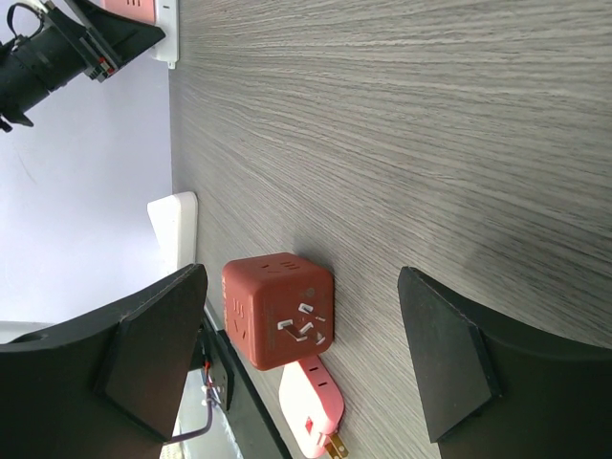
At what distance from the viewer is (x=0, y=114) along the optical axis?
0.435 meters

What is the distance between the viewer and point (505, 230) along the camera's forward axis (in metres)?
0.136

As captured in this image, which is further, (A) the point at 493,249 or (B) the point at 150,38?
(B) the point at 150,38

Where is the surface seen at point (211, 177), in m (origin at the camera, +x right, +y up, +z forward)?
(-0.116, 0.063, 0.455)

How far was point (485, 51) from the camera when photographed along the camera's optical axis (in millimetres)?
135

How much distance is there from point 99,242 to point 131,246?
57mm

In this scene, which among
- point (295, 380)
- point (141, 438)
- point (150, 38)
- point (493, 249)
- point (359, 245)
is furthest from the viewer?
point (150, 38)

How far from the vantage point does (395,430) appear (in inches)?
7.92

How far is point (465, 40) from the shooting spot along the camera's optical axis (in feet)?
0.464

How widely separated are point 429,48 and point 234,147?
0.250 metres

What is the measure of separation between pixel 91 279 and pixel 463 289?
2.496 ft

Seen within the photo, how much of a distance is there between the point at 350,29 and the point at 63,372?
0.199 m

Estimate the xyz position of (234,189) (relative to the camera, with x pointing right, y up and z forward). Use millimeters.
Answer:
(-75, 40, 386)

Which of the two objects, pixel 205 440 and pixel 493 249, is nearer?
pixel 493 249

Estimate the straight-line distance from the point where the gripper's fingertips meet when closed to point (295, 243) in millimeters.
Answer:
133

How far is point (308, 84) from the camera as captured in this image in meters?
0.242

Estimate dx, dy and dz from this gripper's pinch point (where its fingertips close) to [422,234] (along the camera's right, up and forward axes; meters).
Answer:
(0.055, 0.015, 0.022)

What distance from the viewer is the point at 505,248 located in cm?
13.6

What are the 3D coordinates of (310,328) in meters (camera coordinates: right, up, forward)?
(0.002, -0.061, 0.230)

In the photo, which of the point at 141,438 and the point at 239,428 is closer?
the point at 141,438

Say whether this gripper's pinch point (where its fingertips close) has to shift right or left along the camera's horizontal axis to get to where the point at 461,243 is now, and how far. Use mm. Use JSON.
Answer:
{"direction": "right", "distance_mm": 66}

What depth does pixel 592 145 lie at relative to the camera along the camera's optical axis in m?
0.109

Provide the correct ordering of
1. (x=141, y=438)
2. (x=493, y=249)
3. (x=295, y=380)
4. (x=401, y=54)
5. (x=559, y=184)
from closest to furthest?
(x=141, y=438)
(x=559, y=184)
(x=493, y=249)
(x=401, y=54)
(x=295, y=380)

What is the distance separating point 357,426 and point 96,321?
19.7 centimetres

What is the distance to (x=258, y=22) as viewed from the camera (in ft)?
0.971

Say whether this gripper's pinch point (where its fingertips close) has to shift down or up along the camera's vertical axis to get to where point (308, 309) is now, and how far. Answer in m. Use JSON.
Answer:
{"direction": "down", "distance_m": 0.031}

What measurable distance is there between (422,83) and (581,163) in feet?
0.241
